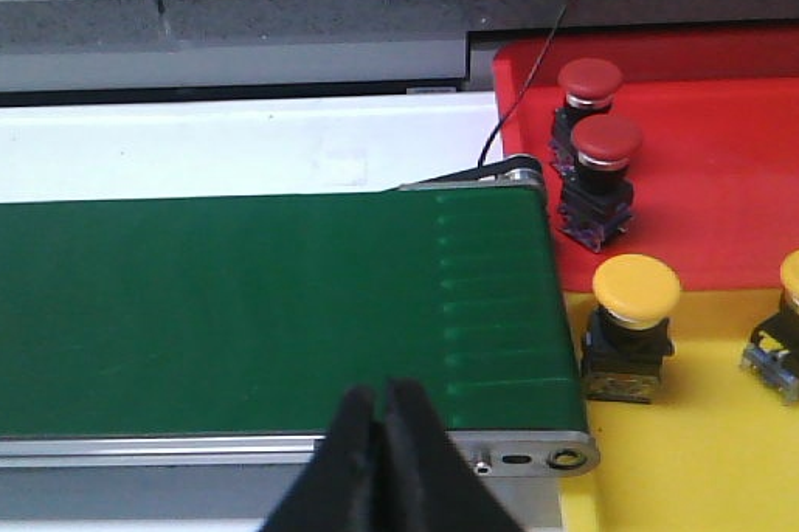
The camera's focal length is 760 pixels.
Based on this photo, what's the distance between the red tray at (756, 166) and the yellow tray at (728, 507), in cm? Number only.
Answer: 24.8
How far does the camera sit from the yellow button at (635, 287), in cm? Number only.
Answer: 34.0
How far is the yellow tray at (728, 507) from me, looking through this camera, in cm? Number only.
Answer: 34.1
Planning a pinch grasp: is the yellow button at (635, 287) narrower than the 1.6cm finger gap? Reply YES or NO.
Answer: NO.
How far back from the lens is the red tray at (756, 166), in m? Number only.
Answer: 0.501
